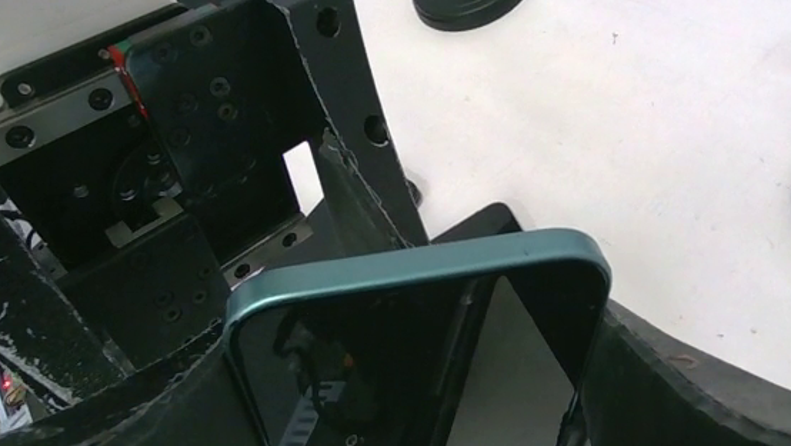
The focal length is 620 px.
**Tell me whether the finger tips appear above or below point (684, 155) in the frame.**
Below.

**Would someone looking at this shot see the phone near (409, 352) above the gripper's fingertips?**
Nope.

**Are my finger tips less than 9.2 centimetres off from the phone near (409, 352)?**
Yep.

